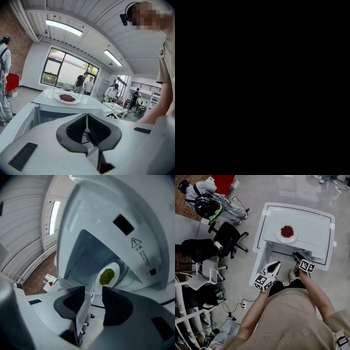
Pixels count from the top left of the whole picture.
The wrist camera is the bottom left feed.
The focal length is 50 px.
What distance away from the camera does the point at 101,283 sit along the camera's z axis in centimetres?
24.0

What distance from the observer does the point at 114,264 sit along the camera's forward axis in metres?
0.23

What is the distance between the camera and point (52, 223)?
136.0 cm

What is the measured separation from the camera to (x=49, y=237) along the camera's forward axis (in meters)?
2.18

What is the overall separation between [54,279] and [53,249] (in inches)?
66.37

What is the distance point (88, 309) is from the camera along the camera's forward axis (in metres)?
0.24

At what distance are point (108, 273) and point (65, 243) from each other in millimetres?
214

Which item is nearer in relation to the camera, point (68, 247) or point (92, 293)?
point (68, 247)

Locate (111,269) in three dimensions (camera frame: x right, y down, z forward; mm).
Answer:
(115, 33, 234)

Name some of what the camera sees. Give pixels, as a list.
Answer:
- open microwave (87, 253)

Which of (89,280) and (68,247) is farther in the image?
(89,280)

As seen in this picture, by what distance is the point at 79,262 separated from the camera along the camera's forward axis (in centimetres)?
35.6

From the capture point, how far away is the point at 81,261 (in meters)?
0.36

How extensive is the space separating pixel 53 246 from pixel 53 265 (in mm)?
970

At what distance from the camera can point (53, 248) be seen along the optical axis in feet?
7.88

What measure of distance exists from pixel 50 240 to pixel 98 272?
10.276 feet

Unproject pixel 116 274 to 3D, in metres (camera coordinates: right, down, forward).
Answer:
(0.117, 0.050, 0.186)
